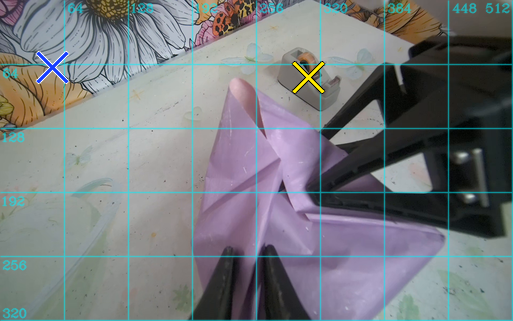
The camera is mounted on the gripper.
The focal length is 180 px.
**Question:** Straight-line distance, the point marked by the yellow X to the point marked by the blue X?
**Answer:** 47.0 cm

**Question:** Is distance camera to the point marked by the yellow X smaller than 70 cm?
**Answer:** yes

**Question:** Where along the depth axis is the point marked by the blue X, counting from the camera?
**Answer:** 33.2 cm

